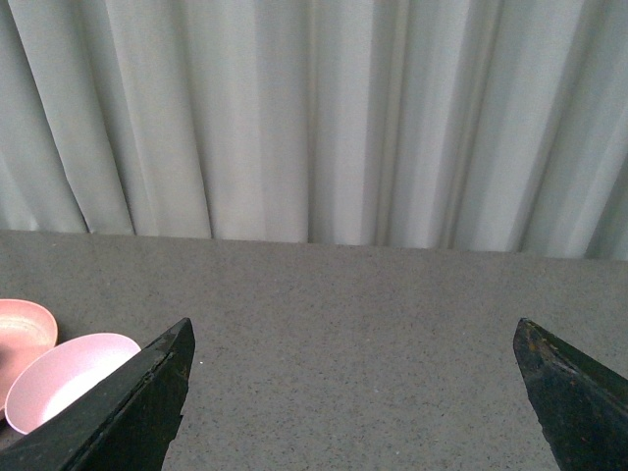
How far must the end effector travel sideways and vertically to aim directly at the bowl at (66, 372)? A rough figure will do.
Answer:
28 cm left, 27 cm down
